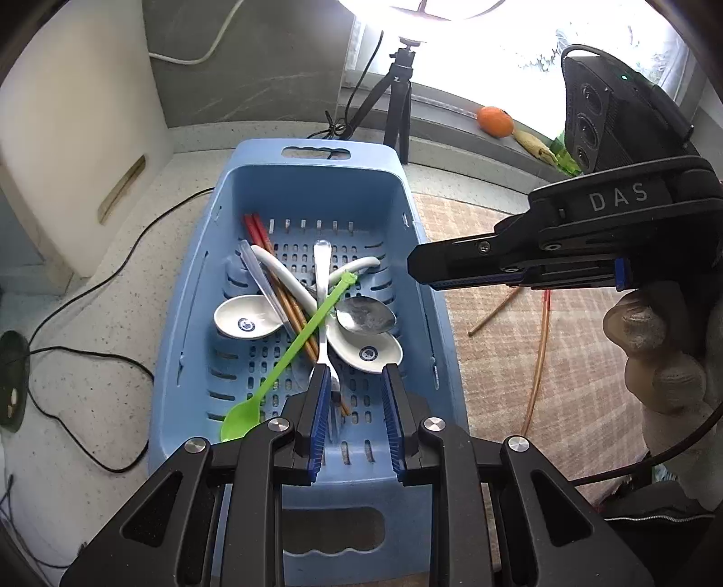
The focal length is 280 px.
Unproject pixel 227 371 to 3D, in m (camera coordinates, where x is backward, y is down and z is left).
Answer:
(-0.200, 0.057, 0.103)

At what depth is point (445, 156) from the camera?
42.5 centimetres

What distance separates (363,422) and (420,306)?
9.8 cm

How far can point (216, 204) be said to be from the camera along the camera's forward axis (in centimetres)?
20.2

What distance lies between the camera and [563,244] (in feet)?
0.220

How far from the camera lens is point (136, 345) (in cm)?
19.8

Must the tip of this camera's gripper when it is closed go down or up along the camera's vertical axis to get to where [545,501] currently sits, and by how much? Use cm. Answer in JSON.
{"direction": "down", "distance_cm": 1.9}

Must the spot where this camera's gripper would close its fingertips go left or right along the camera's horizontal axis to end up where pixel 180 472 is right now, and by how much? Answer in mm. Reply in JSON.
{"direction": "left", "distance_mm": 47}

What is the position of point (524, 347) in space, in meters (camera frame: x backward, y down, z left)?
(-0.236, 0.047, -0.166)

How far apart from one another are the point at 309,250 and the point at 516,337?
0.228 m

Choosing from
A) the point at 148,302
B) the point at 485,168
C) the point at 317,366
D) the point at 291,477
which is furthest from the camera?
the point at 485,168

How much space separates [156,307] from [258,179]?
16.2 cm

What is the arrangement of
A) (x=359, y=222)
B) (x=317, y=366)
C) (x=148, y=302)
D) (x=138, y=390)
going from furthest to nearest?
(x=359, y=222), (x=148, y=302), (x=138, y=390), (x=317, y=366)

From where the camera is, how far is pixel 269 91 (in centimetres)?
31.3

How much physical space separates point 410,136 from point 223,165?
30.4 centimetres

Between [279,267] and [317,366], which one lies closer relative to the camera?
[317,366]

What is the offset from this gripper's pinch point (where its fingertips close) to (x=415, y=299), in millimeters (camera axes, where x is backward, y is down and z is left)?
(-73, -36, -44)

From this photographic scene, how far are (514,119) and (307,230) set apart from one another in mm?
527

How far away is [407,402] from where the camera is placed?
0.298ft

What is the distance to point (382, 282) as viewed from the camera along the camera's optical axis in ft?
0.874

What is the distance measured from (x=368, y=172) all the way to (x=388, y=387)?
0.220 m

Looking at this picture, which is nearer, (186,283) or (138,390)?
(186,283)

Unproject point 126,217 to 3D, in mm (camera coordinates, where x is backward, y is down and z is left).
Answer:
(-269, -113, 313)

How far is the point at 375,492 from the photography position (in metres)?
0.114

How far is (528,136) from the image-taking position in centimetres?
43.6

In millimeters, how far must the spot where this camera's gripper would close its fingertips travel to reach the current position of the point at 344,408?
86

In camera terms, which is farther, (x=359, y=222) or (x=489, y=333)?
(x=359, y=222)
